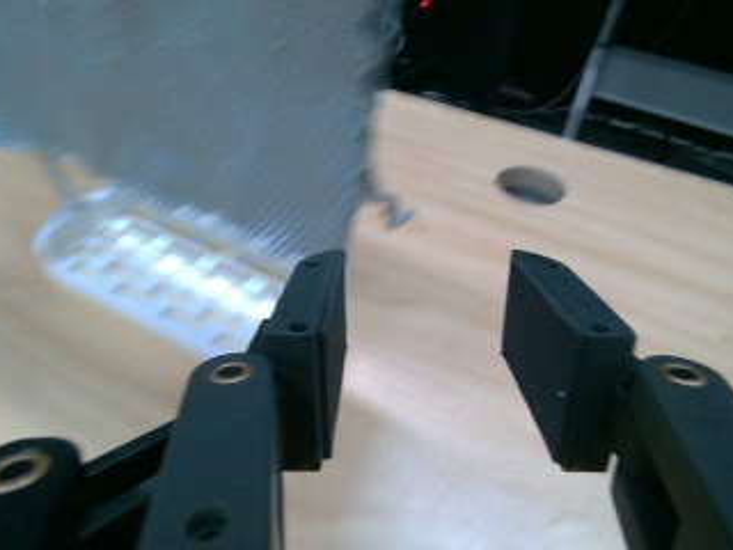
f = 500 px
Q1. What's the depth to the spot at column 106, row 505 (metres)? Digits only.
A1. 0.062

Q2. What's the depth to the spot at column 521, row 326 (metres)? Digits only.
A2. 0.097

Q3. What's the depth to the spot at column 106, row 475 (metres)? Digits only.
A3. 0.064

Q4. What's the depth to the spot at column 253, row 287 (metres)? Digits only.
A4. 0.251

